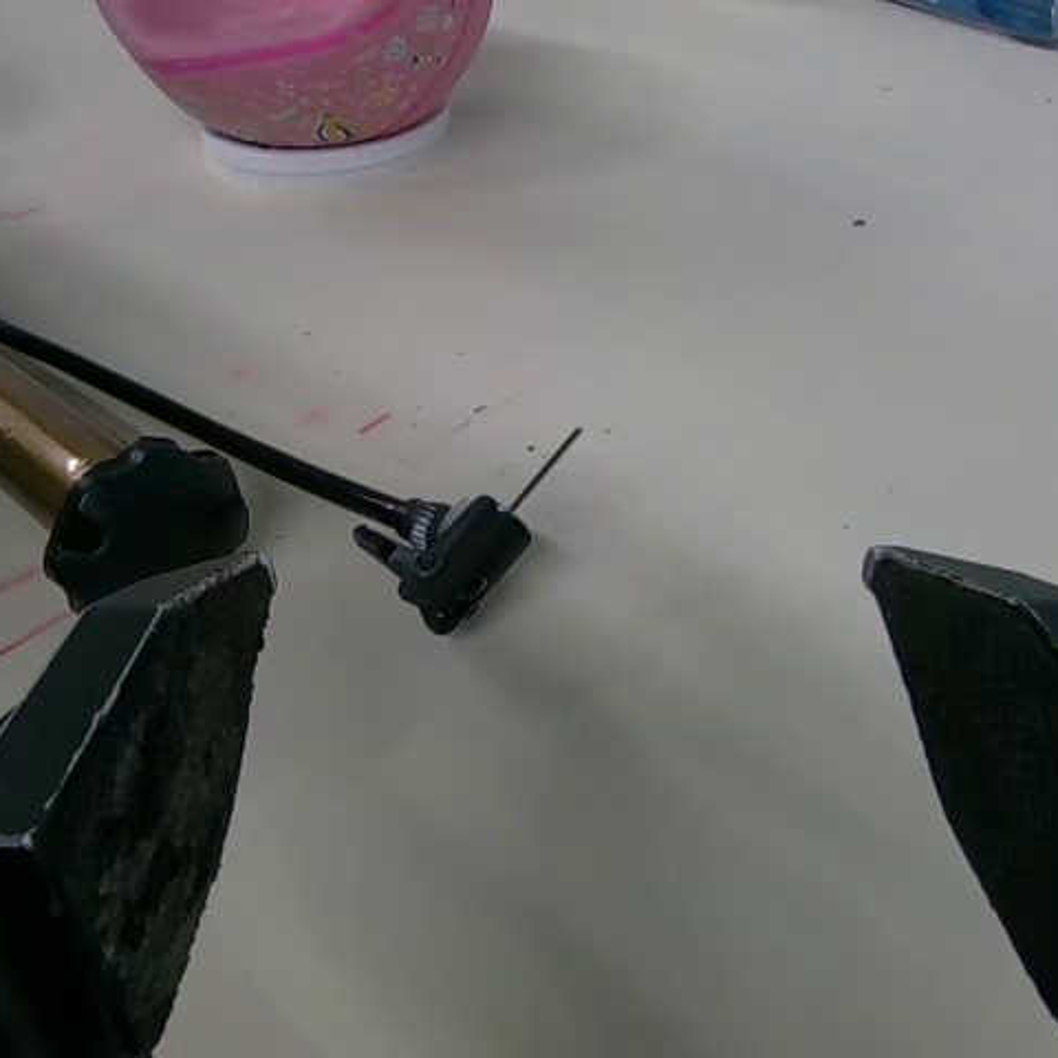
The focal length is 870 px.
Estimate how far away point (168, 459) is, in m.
0.20
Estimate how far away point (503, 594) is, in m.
0.20
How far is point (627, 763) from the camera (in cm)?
16.3
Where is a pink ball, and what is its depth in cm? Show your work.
Pixel: (270, 71)
Endpoints: (146, 73), (461, 73)
Span in the image = 461 - 146 = 315 px
Real span: about 12.8 cm
Depth = focal length * real span / span in the image = 870 * 12.8 / 315 = 35.4 cm
